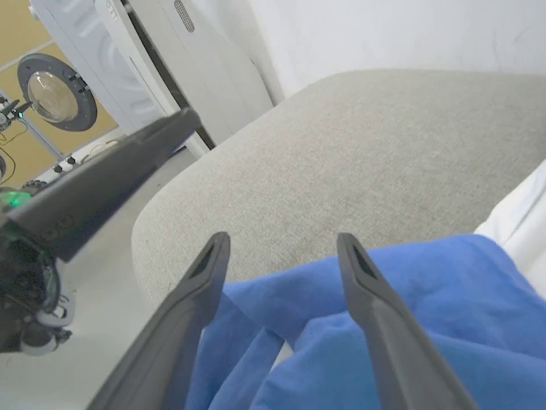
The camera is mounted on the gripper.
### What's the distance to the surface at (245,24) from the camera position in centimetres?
95.9 cm

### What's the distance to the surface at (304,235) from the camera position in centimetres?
23.0 cm

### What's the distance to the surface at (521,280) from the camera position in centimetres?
14.1 cm

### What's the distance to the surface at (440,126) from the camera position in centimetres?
26.6 cm

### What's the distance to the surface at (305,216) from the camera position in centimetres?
24.5 cm

